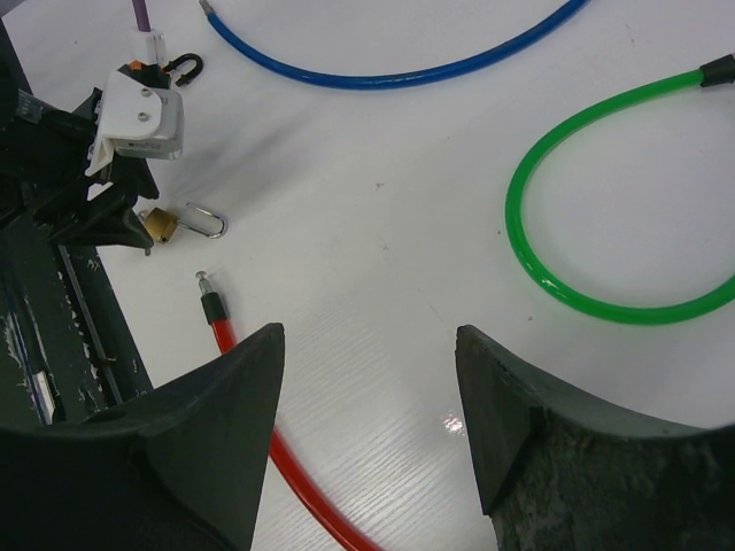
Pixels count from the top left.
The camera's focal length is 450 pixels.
Is the spot at (632, 222) less than 0.71 meters away from where the picture was taken? Return JSON. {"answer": true}
Quick one: the spot at (241, 140) nearer the lens than the spot at (302, 513)? Return JSON. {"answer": false}
Does the camera see the spot at (558, 324) from a shorter distance than the spot at (191, 198)? Return JSON. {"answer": true}
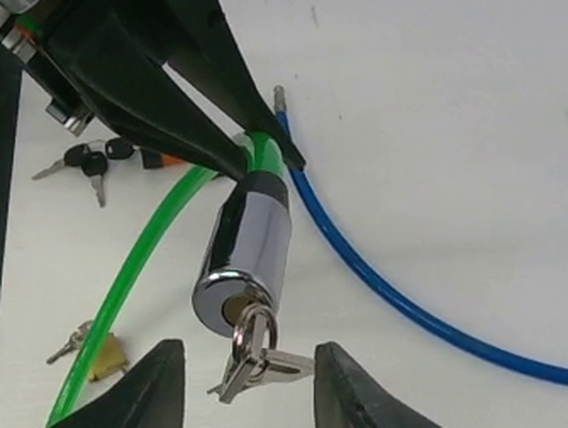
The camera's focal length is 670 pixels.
Is the spot at (280, 255) less than 0.083 meters away from where the picture was taken? Return JSON. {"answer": false}
Quick one: the spot at (312, 28) nearer the lens than the spot at (485, 247)? Return JSON. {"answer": false}
Does the camera see the spot at (38, 298) from a shorter distance than the spot at (172, 41)? Return JSON. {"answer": false}
